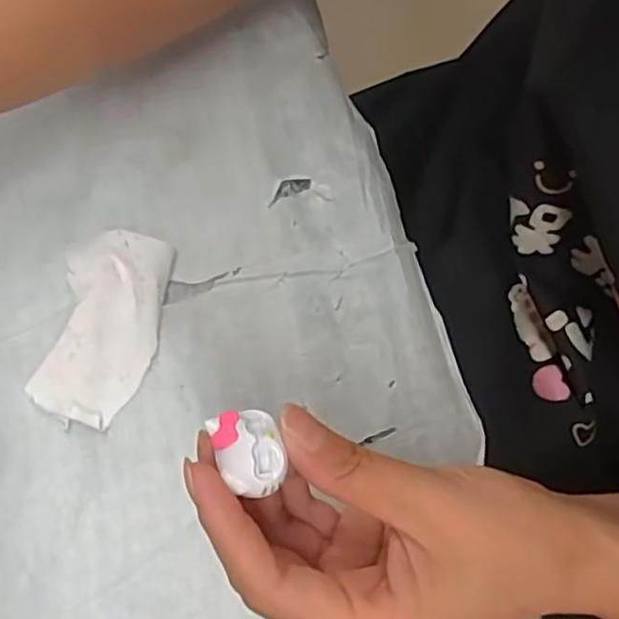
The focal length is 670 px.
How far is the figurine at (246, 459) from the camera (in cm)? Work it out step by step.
Opposite edges: (235, 411), (263, 498)
Real size ~ 2.7 cm
Size in pixels = sqrt((263 - 235)**2 + (498 - 411)**2) = 91 px
Distance from the camera = focal length * real size / size in pixels = 670 * 2.7 / 91 = 19.9 cm
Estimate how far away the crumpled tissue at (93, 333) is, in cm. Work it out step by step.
Opposite edges: (134, 231), (73, 421)
Real size ~ 8.5 cm
Size in pixels = sqrt((134 - 73)**2 + (421 - 231)**2) = 200 px
Distance from the camera = focal length * real size / size in pixels = 670 * 8.5 / 200 = 28.5 cm
